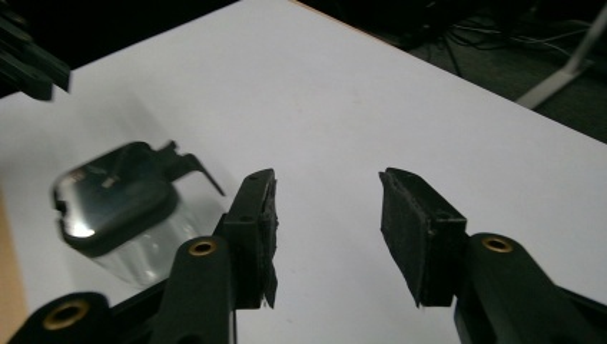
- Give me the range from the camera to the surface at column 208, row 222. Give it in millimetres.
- roughly 297 millimetres
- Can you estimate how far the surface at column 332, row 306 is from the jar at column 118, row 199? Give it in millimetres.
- roughly 175 millimetres
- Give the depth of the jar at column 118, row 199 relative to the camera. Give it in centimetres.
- roughly 21.0 centimetres
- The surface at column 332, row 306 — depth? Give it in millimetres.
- roughly 243 millimetres
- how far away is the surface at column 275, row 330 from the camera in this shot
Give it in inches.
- roughly 9.2 inches
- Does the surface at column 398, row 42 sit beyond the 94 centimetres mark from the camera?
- yes
